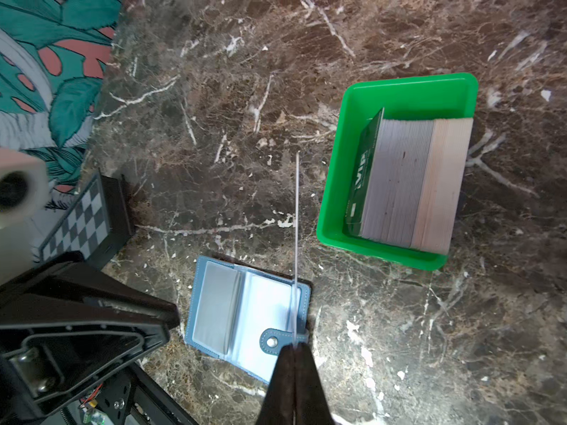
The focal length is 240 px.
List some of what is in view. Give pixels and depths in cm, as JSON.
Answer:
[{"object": "green tray", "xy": [334, 205], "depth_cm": 20.9}]

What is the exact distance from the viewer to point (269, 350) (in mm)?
215

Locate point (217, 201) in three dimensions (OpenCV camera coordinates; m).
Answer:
(-0.088, -0.013, 0.325)

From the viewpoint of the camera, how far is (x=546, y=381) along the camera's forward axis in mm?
145

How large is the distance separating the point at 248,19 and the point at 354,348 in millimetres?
410

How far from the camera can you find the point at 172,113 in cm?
40.8

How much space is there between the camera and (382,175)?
0.566 feet

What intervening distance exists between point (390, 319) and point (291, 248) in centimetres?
11.3

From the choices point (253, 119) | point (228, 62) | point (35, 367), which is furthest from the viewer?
point (228, 62)

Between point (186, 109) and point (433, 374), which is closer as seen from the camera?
point (433, 374)

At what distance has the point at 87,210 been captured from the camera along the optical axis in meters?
0.429

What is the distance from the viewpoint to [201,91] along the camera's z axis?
377mm

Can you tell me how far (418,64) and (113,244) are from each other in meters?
0.483

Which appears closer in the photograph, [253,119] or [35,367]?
[35,367]

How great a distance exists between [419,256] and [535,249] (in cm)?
8.2

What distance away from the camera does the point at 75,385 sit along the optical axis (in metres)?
0.139

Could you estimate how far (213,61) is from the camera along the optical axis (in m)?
0.372

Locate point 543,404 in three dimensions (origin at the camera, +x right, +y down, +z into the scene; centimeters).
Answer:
(17.1, 11.8, 14.4)
